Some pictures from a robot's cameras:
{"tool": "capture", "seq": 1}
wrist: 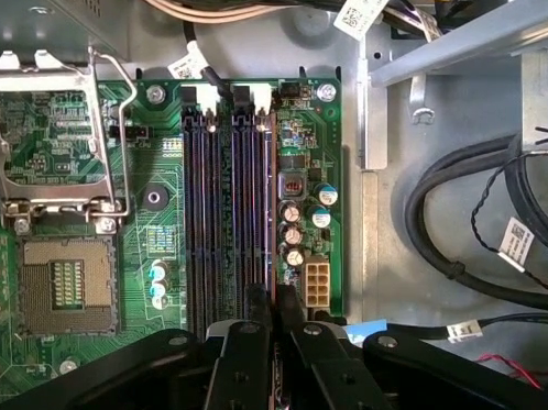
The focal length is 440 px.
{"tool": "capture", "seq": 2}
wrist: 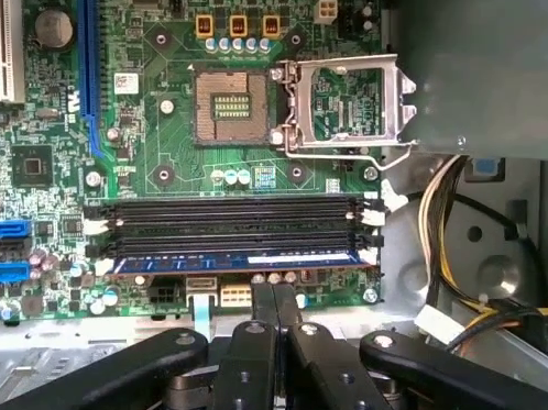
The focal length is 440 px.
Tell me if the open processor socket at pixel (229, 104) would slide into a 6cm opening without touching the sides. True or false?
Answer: true
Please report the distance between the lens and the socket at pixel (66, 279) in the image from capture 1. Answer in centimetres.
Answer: 18.3cm
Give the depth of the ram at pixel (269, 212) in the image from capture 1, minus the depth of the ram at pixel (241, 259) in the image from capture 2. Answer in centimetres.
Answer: -5.7cm
